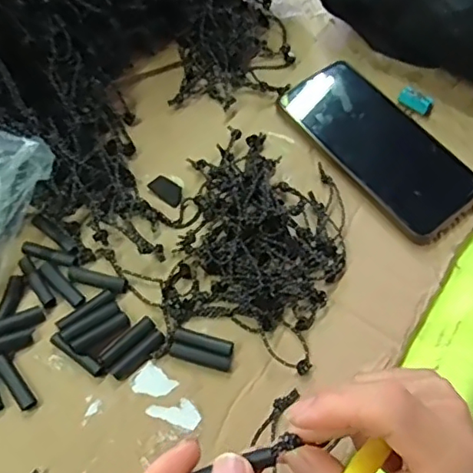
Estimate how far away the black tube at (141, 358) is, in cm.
34.8
